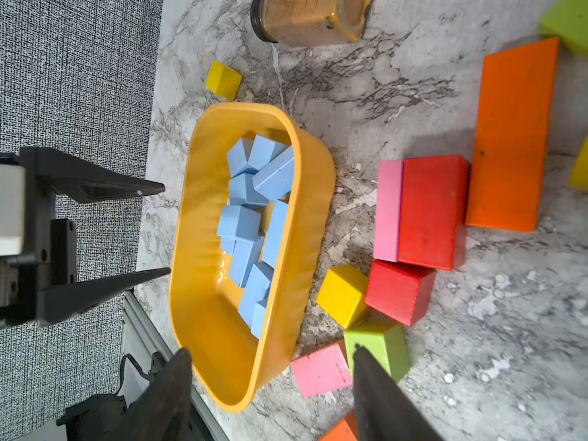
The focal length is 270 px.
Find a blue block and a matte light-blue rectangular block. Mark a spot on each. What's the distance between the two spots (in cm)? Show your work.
Blue block: pixel (240, 219), depth ≈ 28.0 cm
Matte light-blue rectangular block: pixel (272, 234), depth ≈ 25.4 cm
Gap in the image plane ≈ 3.6 cm
Depth gap = 28.0 − 25.4 = 2.6 cm
Straight-line distance = √(gap in the image plane² + depth gap²) = √(3.6² + 2.6²) = 4.4 cm
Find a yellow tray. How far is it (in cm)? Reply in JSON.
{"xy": [238, 362], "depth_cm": 27.9}
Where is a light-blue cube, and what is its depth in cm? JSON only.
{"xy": [267, 148], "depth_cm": 25.2}
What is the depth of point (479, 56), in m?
0.164
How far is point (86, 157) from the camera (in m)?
0.577
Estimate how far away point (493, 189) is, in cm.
14.4
